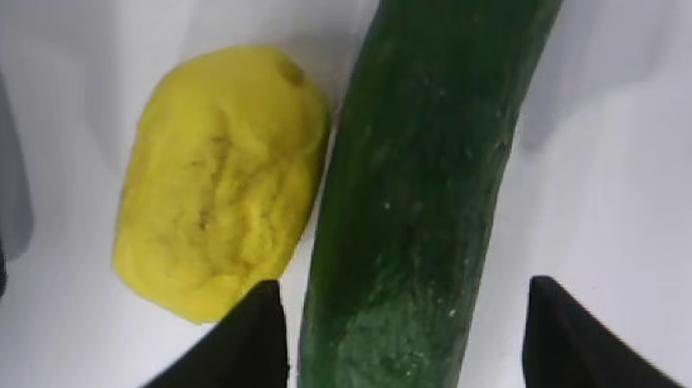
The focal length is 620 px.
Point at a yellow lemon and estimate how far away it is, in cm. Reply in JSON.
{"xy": [224, 170], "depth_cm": 14.1}
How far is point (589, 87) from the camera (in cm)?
15.8
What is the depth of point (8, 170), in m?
0.195
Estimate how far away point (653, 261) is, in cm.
16.6
